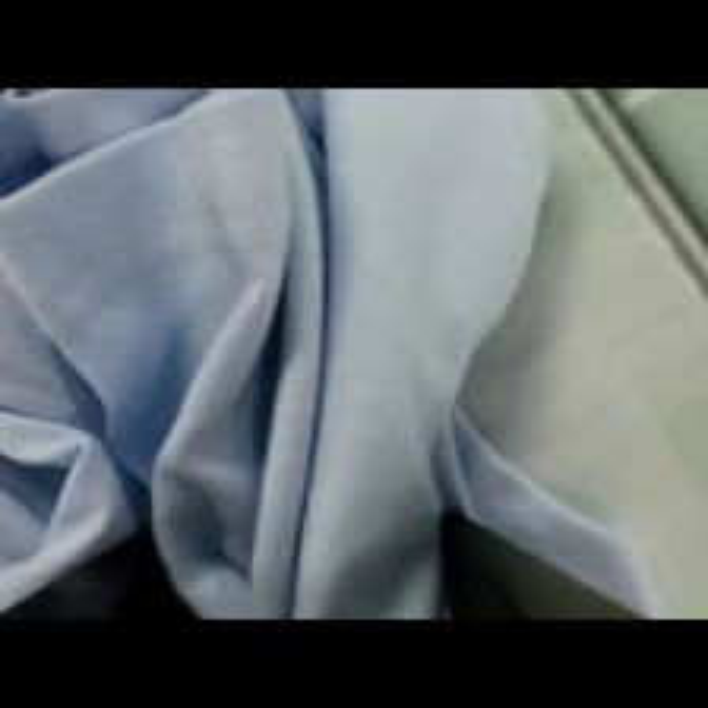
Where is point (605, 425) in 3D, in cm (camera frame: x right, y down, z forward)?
(7.4, 0.8, 18.0)

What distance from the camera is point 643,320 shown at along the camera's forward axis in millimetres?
176

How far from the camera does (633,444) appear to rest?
0.178 metres

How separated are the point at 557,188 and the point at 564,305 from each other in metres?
0.030

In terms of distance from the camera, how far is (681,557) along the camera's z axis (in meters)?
0.173

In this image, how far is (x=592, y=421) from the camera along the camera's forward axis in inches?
7.16

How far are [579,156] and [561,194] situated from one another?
0.033 ft

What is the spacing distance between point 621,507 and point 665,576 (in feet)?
0.061

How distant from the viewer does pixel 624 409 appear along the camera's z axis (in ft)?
0.585

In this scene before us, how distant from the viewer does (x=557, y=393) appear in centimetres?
18.5

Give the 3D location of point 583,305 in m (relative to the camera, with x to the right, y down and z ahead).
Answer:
(0.069, -0.022, 0.182)

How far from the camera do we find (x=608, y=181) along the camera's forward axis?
0.180 m

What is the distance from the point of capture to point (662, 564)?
175 millimetres

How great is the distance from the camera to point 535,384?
0.614ft

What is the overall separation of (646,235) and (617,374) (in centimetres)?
3.4

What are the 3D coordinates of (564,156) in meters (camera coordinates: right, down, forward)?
(0.065, -0.060, 0.184)

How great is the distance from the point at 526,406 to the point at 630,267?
0.042 m

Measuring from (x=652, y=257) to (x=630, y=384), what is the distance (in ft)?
0.102
